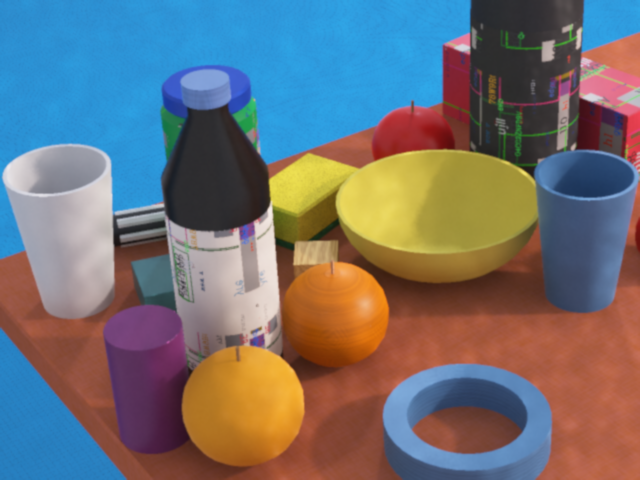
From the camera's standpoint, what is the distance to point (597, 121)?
1.137 metres

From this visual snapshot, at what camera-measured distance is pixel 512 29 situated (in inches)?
41.38

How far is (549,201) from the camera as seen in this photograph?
3.145 ft

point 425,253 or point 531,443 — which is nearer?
point 531,443

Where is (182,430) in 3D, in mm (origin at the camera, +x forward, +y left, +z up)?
(894, 89, -123)

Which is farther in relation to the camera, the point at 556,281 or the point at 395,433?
the point at 556,281

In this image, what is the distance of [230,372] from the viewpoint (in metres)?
0.848

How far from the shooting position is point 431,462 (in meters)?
0.837

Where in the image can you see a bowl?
(438, 214)

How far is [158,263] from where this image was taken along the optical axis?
1.046 m

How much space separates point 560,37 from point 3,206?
161.0 cm

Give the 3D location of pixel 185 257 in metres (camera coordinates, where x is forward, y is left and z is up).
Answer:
(0.889, 0.086, -0.011)

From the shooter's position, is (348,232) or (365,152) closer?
(348,232)

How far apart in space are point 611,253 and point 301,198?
25.2 centimetres

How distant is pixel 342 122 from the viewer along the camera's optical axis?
269.1cm

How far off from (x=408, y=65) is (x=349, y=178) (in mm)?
1849

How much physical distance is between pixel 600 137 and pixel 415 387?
0.345m

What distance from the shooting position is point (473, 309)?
101.3cm
